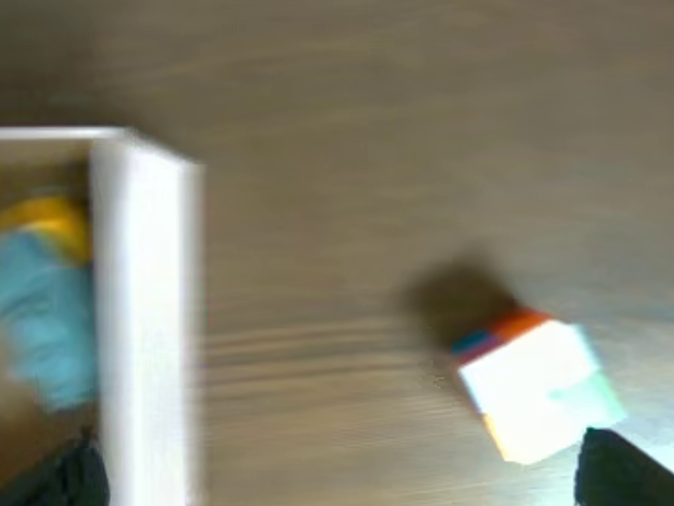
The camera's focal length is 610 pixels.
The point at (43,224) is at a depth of 27 centimeters.
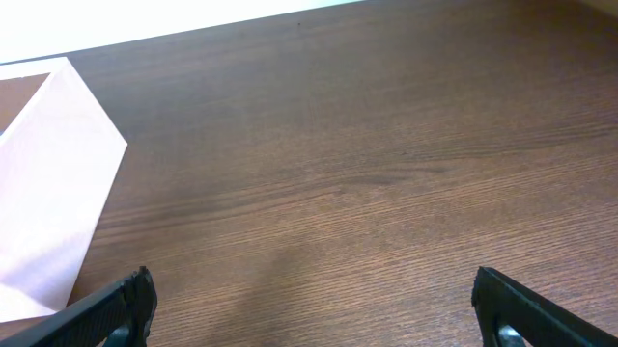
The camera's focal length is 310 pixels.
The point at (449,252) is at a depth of 23 centimeters.
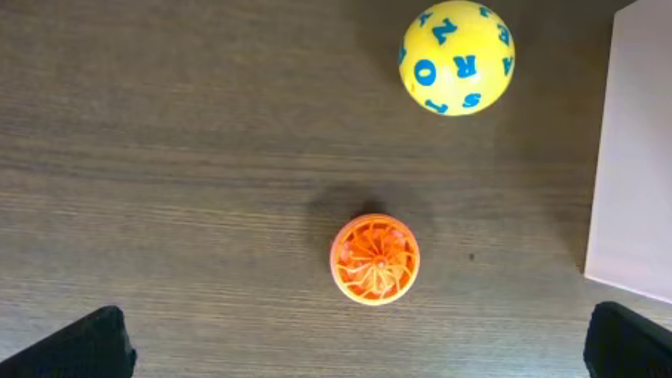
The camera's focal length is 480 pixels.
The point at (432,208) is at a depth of 31 centimeters.
